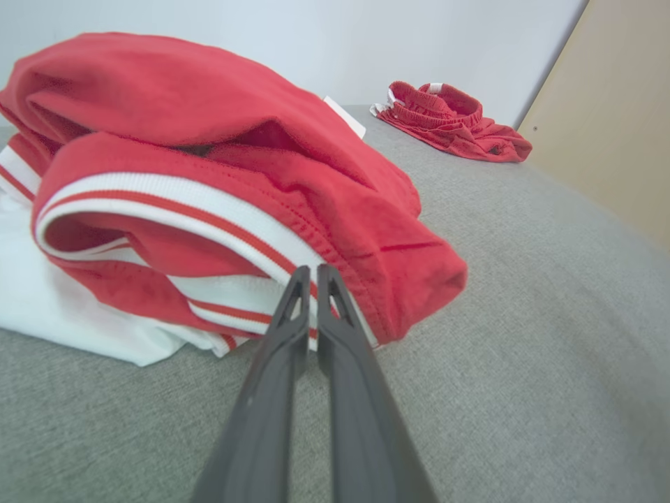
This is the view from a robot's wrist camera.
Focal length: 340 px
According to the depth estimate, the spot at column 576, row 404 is 189 mm from the camera.
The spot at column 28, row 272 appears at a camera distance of 130 mm.
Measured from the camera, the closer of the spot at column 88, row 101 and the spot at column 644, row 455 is the spot at column 88, row 101.
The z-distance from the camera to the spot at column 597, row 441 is 177 mm.
